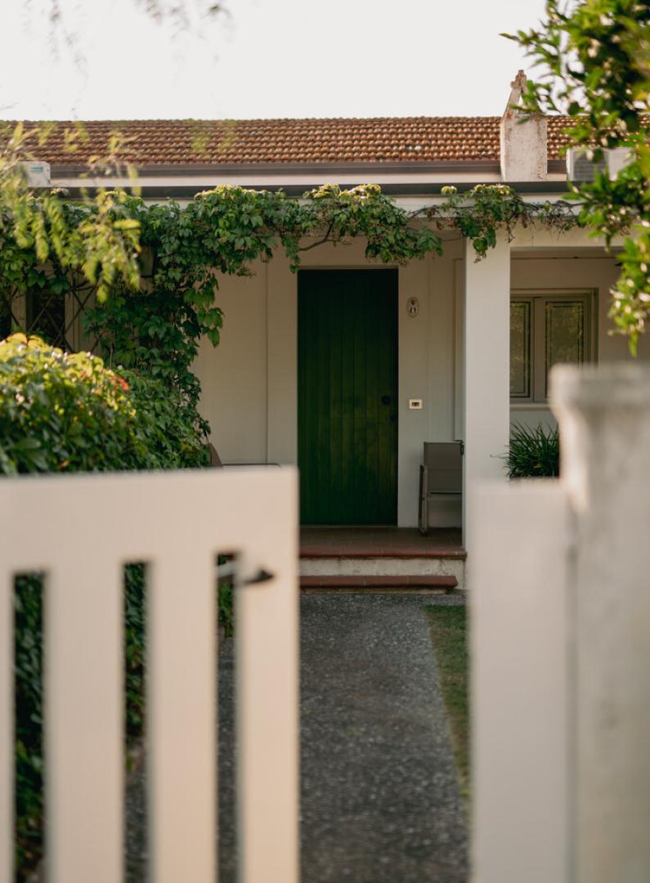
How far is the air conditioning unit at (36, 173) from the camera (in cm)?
804.7
